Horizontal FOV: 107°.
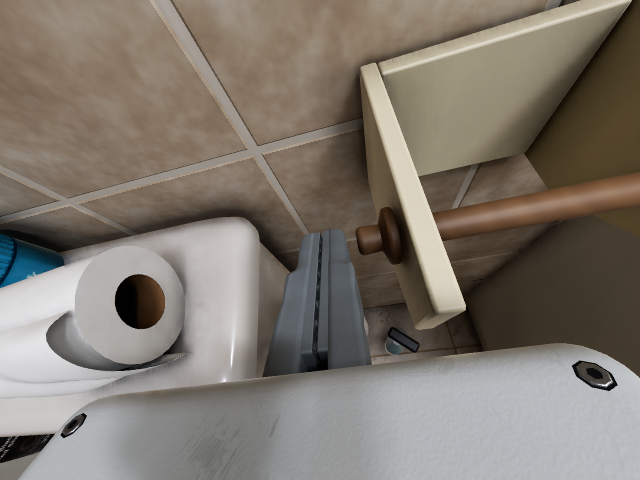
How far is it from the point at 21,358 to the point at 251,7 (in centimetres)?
21.8

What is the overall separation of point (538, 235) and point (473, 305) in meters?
0.413

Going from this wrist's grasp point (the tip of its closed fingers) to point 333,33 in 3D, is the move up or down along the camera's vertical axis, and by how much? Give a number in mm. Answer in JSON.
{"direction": "up", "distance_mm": 111}

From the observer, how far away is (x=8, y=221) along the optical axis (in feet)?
0.823

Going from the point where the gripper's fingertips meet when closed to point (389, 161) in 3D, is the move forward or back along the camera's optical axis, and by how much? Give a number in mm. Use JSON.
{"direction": "back", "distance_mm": 36}

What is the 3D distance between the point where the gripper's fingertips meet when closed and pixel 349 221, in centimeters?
17.4

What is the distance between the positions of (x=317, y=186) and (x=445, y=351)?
78.4 centimetres

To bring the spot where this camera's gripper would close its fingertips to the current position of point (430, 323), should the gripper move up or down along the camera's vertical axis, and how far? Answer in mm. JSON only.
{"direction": "down", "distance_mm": 41}

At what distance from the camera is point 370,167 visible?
19.4 centimetres

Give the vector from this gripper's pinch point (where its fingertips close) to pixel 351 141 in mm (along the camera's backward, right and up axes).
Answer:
(-54, 22, 78)

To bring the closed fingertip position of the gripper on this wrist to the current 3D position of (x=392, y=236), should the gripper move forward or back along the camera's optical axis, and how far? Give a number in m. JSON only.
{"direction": "back", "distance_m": 0.039}

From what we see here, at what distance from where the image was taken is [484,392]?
0.036 meters

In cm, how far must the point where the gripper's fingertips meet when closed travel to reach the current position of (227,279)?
12.1

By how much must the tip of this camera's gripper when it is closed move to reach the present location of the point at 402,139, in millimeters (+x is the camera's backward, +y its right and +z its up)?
(32, 36, 44)

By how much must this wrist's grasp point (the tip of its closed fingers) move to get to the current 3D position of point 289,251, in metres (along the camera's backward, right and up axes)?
(-0.238, -0.054, -0.024)

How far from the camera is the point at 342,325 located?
0.068 metres

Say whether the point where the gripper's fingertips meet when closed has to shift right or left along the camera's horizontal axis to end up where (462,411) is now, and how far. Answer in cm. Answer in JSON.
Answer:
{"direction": "right", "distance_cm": 1.7}

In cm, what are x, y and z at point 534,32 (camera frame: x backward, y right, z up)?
(-12.9, 11.7, 11.3)

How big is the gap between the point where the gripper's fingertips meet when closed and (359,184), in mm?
123

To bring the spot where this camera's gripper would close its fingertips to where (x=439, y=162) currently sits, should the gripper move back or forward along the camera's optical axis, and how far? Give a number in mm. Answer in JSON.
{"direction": "forward", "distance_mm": 66}
